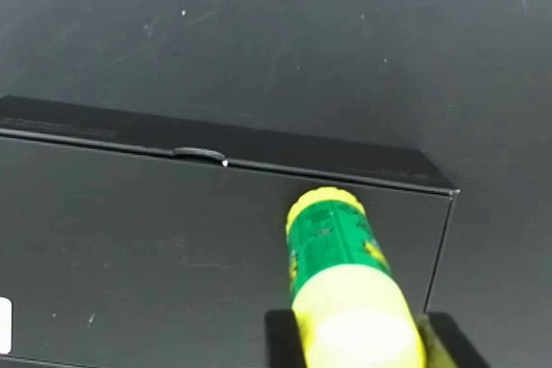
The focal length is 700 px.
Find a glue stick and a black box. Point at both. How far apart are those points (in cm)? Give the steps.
Glue stick: pixel (362, 346), depth ≈ 15.6 cm
Black box: pixel (116, 208), depth ≈ 27.5 cm
Difference in the image plane ≈ 8.7 cm
Depth difference = 27.5 - 15.6 = 11.9 cm
Straight-line distance = √(difference in the image plane² + depth difference²) = √(8.7² + 11.9²) = 14.7 cm
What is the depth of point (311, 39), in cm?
32.1
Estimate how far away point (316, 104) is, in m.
0.332
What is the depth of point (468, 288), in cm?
36.4
